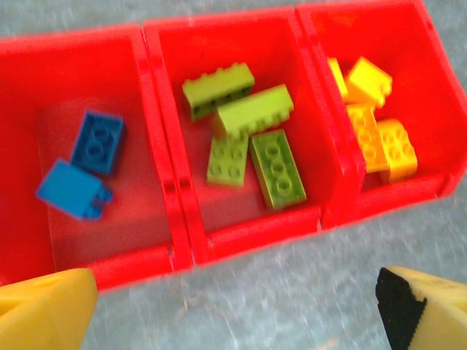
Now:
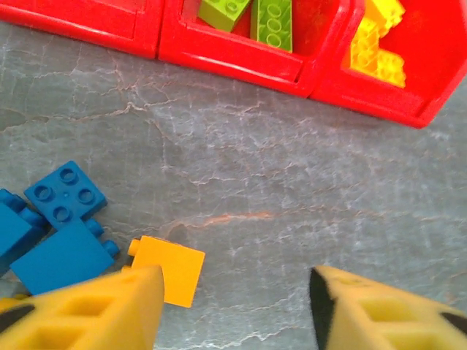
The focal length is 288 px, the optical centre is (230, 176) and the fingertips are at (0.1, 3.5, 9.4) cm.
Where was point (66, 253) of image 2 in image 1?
out of view
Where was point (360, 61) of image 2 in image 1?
[367, 158]
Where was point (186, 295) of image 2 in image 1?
out of view
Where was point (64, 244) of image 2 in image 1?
out of view
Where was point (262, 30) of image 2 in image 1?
[269, 177]
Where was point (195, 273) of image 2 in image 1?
out of view
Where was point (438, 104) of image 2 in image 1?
[457, 176]
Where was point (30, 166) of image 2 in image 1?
out of view
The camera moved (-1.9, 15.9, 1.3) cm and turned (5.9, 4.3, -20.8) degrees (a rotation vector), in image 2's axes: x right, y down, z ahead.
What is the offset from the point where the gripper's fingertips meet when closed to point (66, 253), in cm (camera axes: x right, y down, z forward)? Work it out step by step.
In image 1: out of view, so can't triangulate
Depth by eye ≈ 15.0 cm
Right of the camera = (x - centre x) * depth / focal length = (66 - 230) * 15.0 / 288 = -8.5 cm
Down from the camera = (y - centre y) * depth / focal length = (253 - 176) * 15.0 / 288 = 4.0 cm
Offset = (right, down, depth) - fingertips = (-8.5, 4.0, 15.0) - (0.1, 3.5, 9.4) = (-8.6, 0.5, 5.6) cm
Between the fingers? no
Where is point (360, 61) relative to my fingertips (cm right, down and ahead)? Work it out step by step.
In image 1: (367, 158)
Lens distortion: small
Corrected for the turn = (367, 158) rotated by (-5.9, -4.3, 20.8) degrees = (335, 232)
Shift in y = 232 - 61 = 171 px
Pixels from centre = 232 - 176 = 56 px
Depth = (focal length * move down - pixels from centre * move ahead) / shift = (288 * 15.9 - 56 * 1.3) / 171 = (4579.2 - 72.8) / 171 = 4506.4 / 171 = 26.4 cm
Right of the camera ≈ 12.1 cm
Down from the camera ≈ -10.6 cm
Offset = (right, down, depth) - fingertips = (12.1, -10.6, 26.4) - (0.1, 3.5, 9.4) = (12.0, -14.1, 17.0) cm
Between the fingers? no
